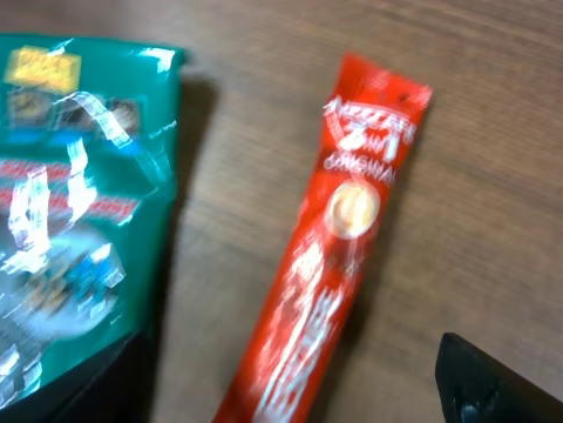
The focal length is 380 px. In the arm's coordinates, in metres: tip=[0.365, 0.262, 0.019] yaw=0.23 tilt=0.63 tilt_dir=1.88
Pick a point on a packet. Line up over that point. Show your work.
Packet: at (375, 107)
Going straight down, the gripper lands at: (296, 339)
Error right in the image ≈ 0.025 m
Error up in the image ≈ 0.073 m
Image right, in the arm's axes = (cos(yaw), sin(yaw)) = (cos(0.23), sin(0.23)) = (0.974, 0.228)
Image up, in the arm's axes = (-sin(yaw), cos(yaw)) = (-0.228, 0.974)
Move = error right · image right + error up · image up = 0.025 · (0.974, 0.228) + 0.073 · (-0.228, 0.974) = (0.008, 0.077) m
Target = tip + move = (0.365, 0.262) + (0.008, 0.077) = (0.373, 0.339) m
Length of the move = √(0.008² + 0.077²) = 0.077 m
Lined up before the move (within 0.02 m)? 0.077 ≥ 0.02, so no
